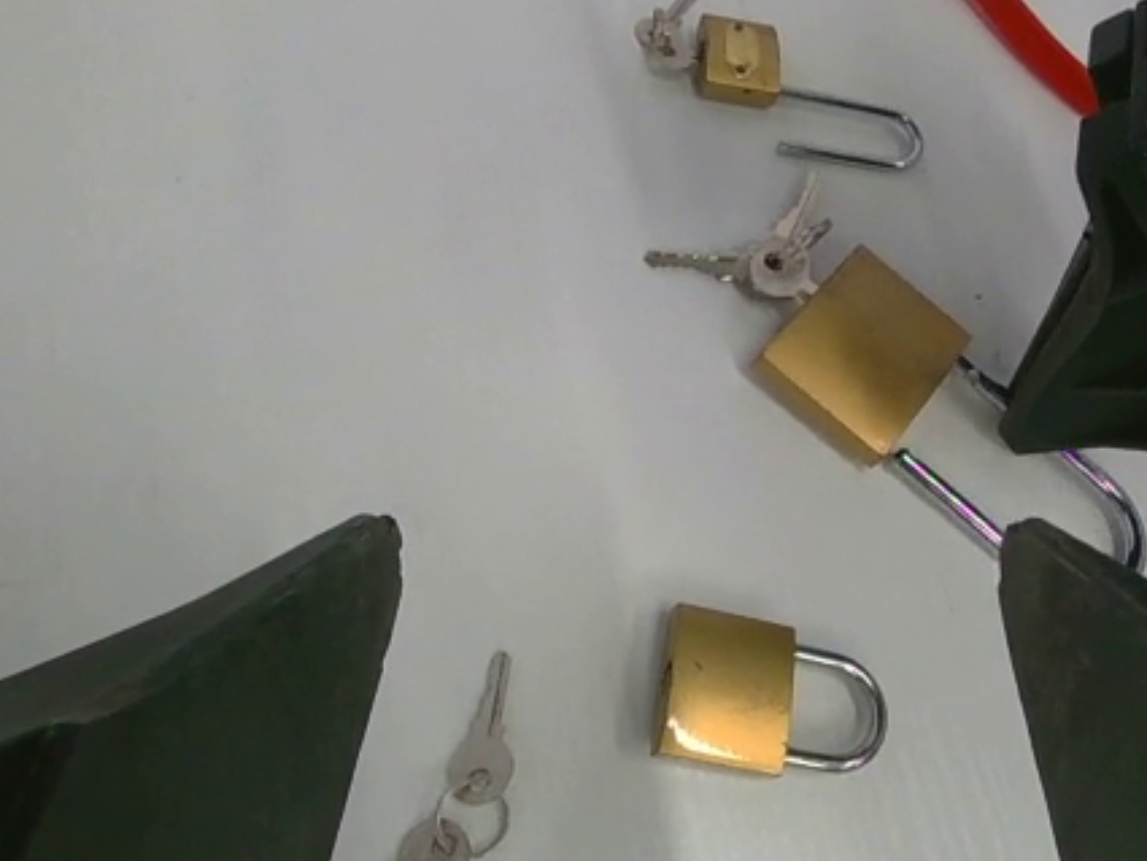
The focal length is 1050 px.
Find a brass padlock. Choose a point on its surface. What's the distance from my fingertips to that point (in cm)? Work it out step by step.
Where the fingertips would meet: pixel (695, 546), depth ~ 14.9 cm
Brass padlock: pixel (724, 708), depth ~ 24.6 cm
Forward = object depth - fingertip depth = 24.6 - 14.9 = 9.7 cm
Right of the fingertips ~ 0.4 cm
Down from the fingertips ~ 5.0 cm
Distance = sqrt(forward**2 + right**2 + down**2) = sqrt(9.7**2 + 0.4**2 + 5.0**2) = 10.9 cm
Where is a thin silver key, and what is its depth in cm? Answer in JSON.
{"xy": [479, 770], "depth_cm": 23.6}
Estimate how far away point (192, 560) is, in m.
0.239
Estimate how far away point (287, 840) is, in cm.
11.4
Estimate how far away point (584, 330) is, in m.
0.295
